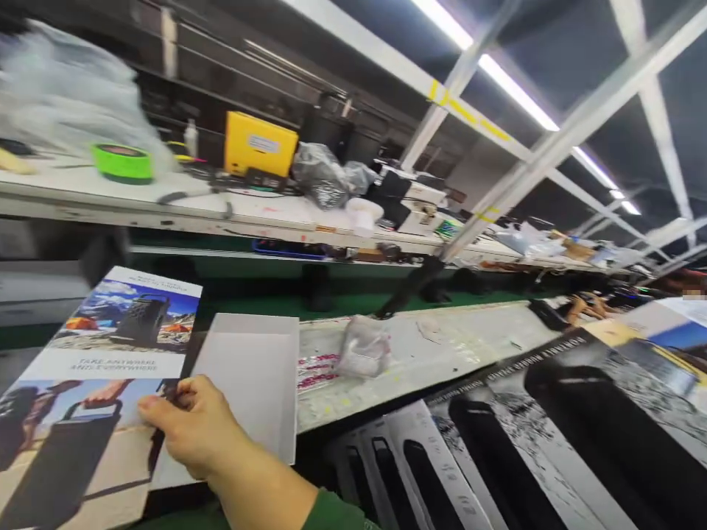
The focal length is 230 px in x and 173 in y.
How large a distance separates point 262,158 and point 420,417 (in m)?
0.808

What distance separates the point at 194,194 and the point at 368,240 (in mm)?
340

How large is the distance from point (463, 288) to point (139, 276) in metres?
1.503

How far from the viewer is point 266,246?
41.37 inches

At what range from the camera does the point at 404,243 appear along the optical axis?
0.570 m

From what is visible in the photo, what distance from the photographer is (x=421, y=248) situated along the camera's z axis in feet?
1.990

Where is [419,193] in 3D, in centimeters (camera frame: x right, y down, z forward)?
(16.1, -22.9, 56.0)

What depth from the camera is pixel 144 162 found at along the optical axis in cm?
34.9

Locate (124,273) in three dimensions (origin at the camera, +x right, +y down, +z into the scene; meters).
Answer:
(-0.355, 0.017, 0.373)

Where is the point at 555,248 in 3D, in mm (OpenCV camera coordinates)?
(911, -100, 1011)

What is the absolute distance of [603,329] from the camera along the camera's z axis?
28.2 centimetres

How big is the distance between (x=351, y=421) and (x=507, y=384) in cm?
61.9

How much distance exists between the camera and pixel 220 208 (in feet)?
1.198

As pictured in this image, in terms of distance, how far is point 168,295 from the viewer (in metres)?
0.376

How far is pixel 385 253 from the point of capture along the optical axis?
0.594 metres

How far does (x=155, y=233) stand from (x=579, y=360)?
1335 millimetres

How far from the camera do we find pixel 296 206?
20.01 inches

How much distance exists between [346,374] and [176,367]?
17.76 inches

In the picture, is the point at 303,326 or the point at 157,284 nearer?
the point at 157,284
